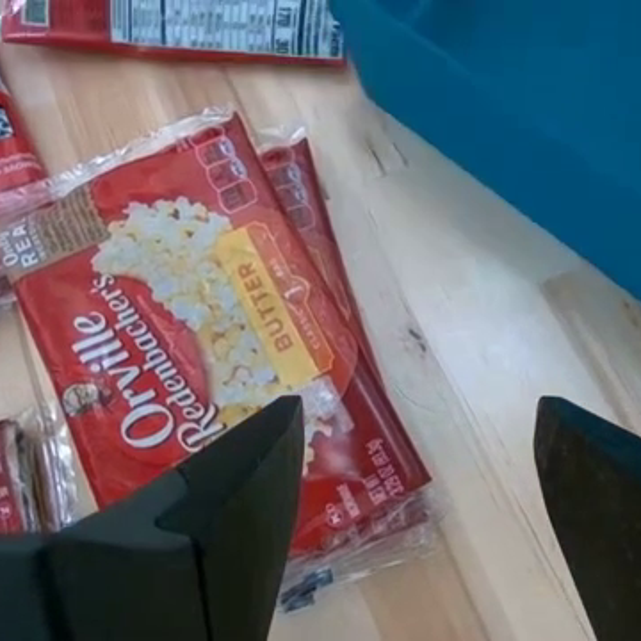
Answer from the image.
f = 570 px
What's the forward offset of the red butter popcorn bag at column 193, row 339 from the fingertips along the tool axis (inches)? 3.6 inches
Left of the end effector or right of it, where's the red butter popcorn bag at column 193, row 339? left
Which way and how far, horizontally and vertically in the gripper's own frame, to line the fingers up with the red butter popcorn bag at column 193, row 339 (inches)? left by 2.8 inches, then down by 0.8 inches
